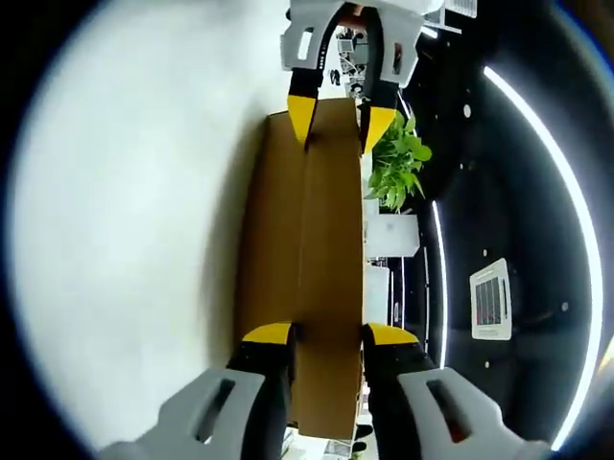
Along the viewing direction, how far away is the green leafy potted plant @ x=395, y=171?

Looks like 629 millimetres.

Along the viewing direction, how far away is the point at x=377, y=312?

Looks like 1070 millimetres.

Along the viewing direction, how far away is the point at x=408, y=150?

Looks like 587 millimetres.

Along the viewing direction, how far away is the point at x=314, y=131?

Looks like 161 millimetres.

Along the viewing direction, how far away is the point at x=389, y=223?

Looks like 5572 millimetres.

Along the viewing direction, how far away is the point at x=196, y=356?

Looks like 92 millimetres.

